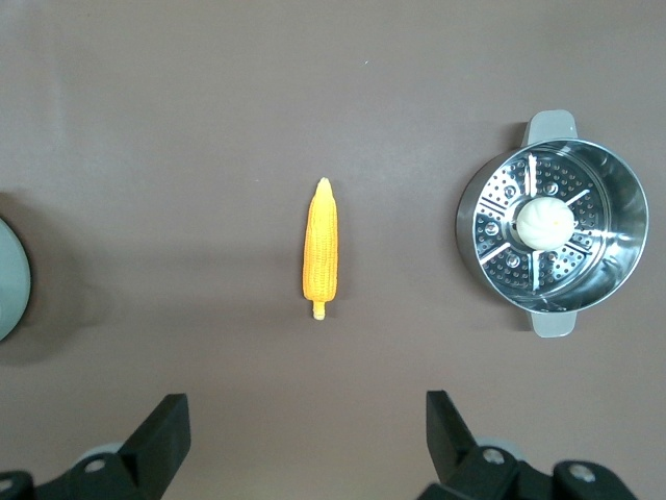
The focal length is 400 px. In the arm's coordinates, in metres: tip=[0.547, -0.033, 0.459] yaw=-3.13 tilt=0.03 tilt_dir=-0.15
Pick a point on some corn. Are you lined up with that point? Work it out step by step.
Corn: at (319, 255)
Spot straight below the gripper: (332, 261)
Gap right in the picture ≈ -0.018 m
Gap up in the picture ≈ 0.008 m
Picture right, in the arm's axes = (cos(yaw), sin(yaw)) = (cos(-3.13), sin(-3.13)) = (-1.000, -0.012)
Picture up, in the arm's axes = (-sin(yaw), cos(yaw)) = (0.012, -1.000)
Move = gap right × picture right + gap up × picture up = -0.018 × (-1.000, -0.012) + 0.008 × (0.012, -1.000) = (0.018, -0.008) m
Target = tip + move = (0.547, -0.033) + (0.018, -0.008) = (0.565, -0.041) m
Distance to move = √(0.018² + (-0.008)²) = 0.01970 m
Lined up (within 0.02 m)? 0.01970 < 0.02, so yes
